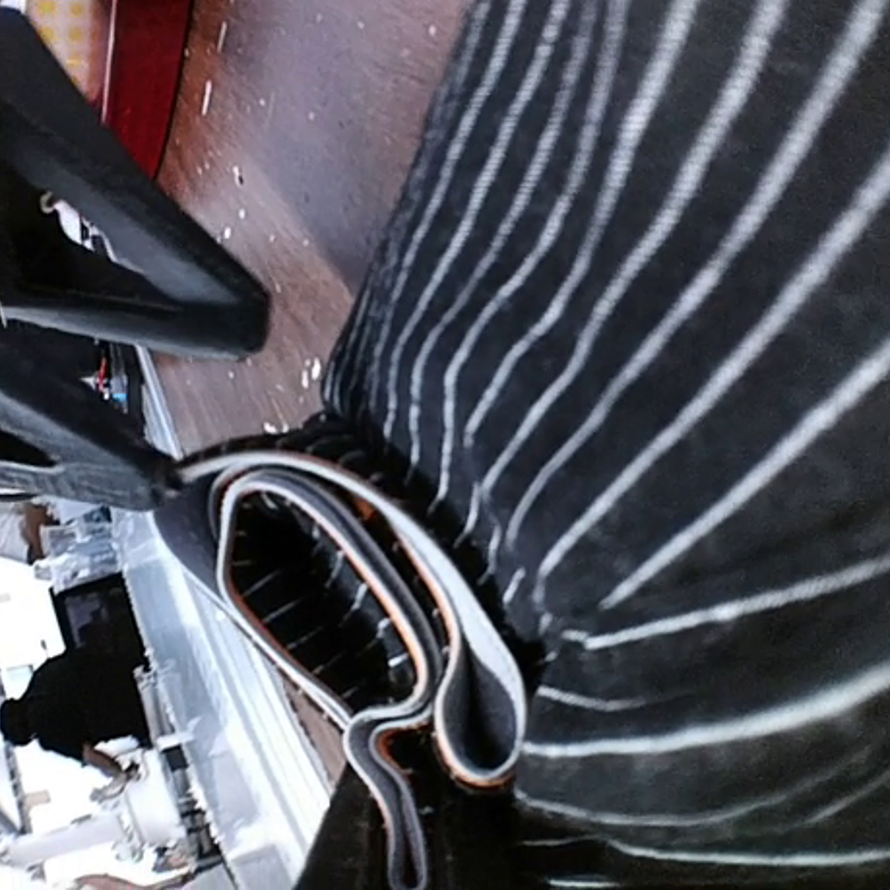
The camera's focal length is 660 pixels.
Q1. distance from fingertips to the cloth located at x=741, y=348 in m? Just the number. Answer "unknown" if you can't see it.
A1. 0.080

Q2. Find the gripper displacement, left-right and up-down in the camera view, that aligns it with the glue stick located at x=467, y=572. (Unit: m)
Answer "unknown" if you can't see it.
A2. unknown

